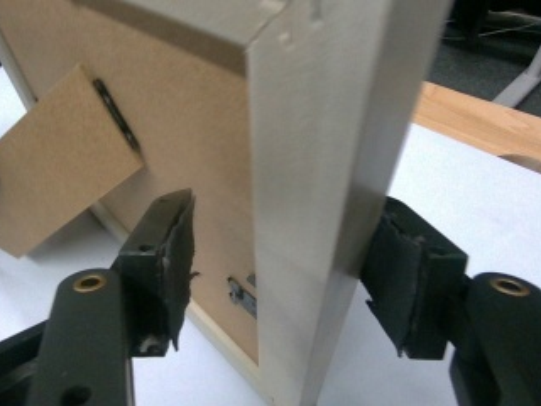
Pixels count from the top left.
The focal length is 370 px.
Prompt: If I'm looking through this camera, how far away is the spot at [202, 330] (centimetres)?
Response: It's about 20.4 centimetres away.

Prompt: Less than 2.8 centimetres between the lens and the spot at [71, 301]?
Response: no

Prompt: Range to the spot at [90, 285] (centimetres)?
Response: About 6.6 centimetres from the camera.

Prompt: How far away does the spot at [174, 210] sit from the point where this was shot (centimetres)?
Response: Roughly 8.6 centimetres from the viewpoint.

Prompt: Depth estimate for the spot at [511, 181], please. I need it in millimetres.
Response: Roughly 280 millimetres.

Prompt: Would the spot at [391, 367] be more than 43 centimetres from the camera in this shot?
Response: no

